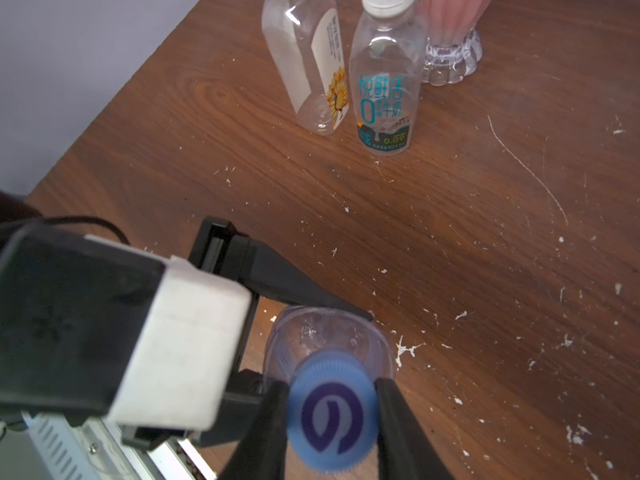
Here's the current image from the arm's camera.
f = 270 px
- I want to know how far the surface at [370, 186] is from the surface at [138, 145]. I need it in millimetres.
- About 364mm, straight-line.
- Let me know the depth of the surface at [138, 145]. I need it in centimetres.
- 41.8cm from the camera.
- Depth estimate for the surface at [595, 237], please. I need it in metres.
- 0.272m from the camera.
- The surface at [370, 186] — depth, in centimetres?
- Roughly 33.1cm.
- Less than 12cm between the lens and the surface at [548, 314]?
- No
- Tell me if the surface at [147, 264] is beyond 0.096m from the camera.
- No
